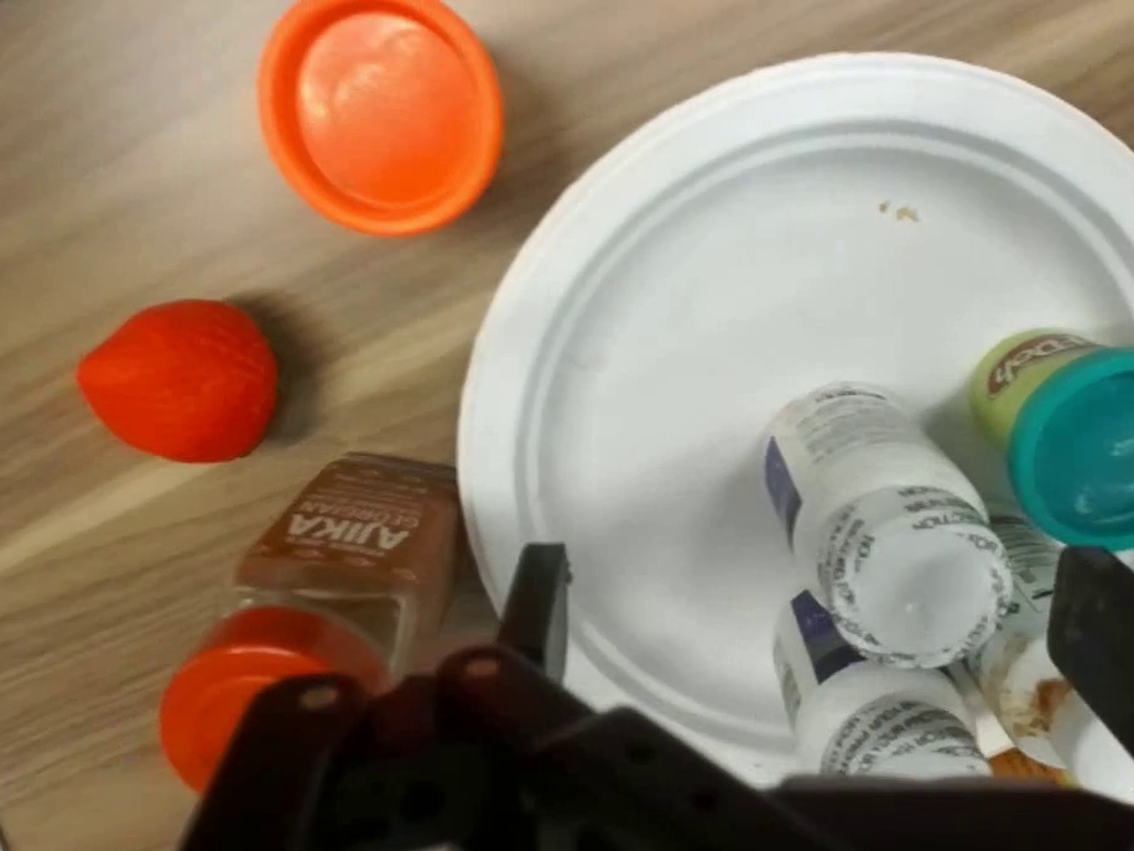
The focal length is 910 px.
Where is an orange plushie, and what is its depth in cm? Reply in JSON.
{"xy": [177, 382], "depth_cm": 22.4}
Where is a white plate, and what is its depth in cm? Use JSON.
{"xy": [728, 280], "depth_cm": 25.5}
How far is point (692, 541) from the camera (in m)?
0.284
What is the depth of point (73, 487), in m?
0.279
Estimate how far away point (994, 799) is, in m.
0.094
